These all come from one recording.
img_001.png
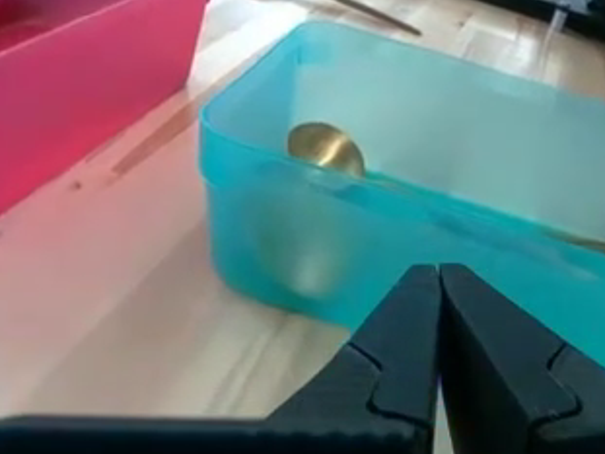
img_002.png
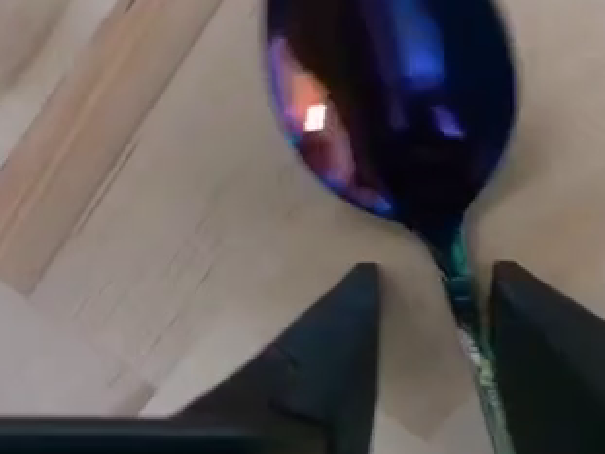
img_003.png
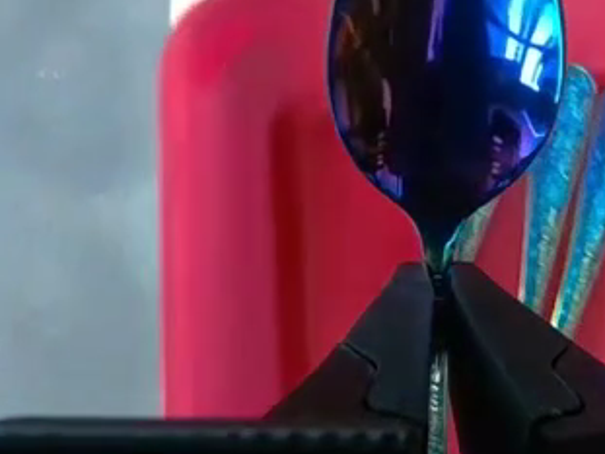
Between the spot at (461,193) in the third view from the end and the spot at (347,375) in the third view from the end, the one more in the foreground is the spot at (347,375) in the third view from the end.
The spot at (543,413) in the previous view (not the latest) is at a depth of 7.7 centimetres.
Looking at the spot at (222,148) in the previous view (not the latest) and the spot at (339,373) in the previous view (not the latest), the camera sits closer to the spot at (339,373) in the previous view (not the latest).
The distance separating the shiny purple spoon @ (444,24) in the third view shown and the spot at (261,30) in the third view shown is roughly 6.6 centimetres.
